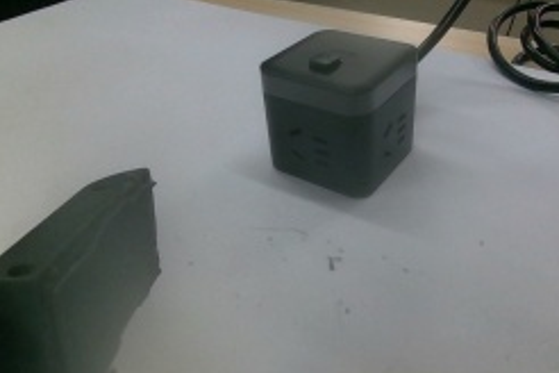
the small dark grey box span across	7.3cm
